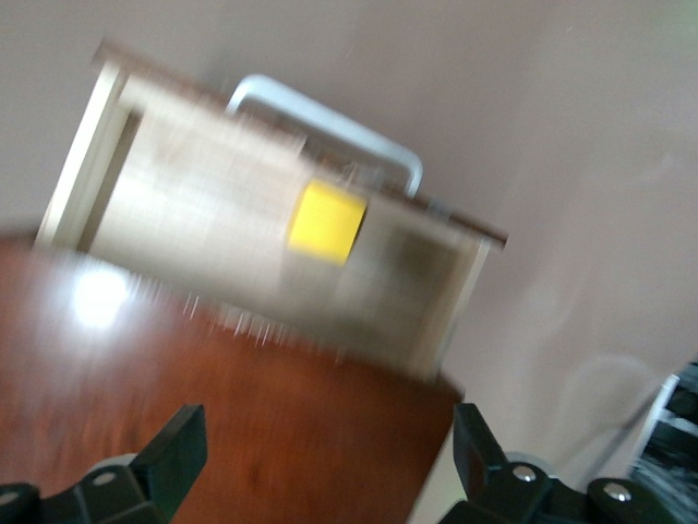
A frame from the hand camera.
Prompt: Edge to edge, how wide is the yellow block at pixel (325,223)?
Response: 2.1 inches

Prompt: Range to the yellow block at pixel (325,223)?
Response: 14.0 inches

